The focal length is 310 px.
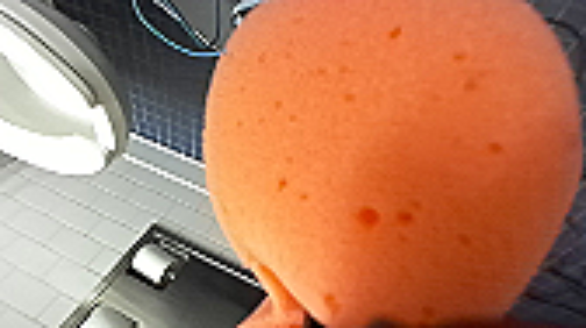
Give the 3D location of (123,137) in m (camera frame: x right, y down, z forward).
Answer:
(-0.324, -0.059, 0.612)

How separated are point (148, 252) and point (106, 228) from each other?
0.231m

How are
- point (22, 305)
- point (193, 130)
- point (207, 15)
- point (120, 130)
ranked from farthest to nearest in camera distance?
1. point (193, 130)
2. point (22, 305)
3. point (120, 130)
4. point (207, 15)

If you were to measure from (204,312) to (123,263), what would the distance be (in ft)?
0.920

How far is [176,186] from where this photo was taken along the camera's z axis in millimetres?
1139

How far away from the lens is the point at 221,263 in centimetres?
94.0

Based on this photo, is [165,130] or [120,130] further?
[165,130]

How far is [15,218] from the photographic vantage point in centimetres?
98.7

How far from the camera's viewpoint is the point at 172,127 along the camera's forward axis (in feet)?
3.781

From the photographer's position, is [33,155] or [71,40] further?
[33,155]

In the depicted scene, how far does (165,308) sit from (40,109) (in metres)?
0.605

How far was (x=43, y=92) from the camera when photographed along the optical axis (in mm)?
719

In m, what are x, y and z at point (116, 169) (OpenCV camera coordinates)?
(-0.643, 0.009, 1.163)

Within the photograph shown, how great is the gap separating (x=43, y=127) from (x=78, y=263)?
0.445m

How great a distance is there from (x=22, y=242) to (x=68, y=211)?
0.146m

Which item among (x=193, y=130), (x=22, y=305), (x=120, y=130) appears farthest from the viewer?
(x=193, y=130)

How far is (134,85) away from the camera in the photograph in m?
1.087

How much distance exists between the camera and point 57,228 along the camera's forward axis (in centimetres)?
98.1

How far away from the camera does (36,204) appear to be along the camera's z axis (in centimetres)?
103.0

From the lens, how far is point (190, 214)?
3.481ft

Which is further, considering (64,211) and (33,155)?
(64,211)

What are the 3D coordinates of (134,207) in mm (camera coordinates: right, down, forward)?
(-527, 143, 1063)

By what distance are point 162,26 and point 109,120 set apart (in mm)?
420
